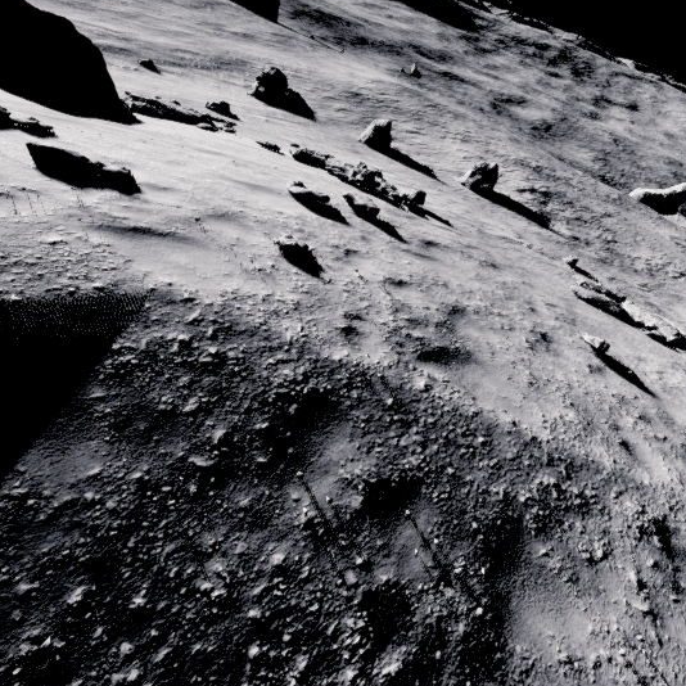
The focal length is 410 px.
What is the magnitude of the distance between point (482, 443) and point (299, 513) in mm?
2190

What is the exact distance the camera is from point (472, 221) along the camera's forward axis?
65.7 feet

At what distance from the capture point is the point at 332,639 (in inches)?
112

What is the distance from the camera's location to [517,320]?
26.4 feet

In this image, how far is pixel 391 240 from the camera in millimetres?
9261

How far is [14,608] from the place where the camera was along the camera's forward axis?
7.82 feet

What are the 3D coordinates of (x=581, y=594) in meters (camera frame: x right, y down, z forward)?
(2.12, 2.22, 3.66)

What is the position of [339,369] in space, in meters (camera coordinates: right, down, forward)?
(-0.03, 0.27, 4.35)

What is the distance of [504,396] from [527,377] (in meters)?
1.05

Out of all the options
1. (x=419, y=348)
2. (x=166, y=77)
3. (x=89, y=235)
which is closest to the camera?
(x=89, y=235)

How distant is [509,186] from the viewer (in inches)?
1406

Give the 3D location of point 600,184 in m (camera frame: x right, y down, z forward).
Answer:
(33.49, -20.70, 52.55)

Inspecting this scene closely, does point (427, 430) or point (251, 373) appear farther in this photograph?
point (427, 430)

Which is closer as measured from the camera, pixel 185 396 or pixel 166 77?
pixel 185 396

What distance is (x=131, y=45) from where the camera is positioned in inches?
1461

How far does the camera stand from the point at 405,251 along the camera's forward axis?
8982 mm

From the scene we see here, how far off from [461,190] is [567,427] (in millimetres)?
27647

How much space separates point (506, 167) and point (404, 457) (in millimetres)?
44399

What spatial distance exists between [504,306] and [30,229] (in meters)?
7.81

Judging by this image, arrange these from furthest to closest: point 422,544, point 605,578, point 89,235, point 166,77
point 166,77 → point 89,235 → point 605,578 → point 422,544

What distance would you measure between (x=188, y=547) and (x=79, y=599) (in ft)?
2.09

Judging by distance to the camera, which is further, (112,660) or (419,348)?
(419,348)

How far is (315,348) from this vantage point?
4.40 meters
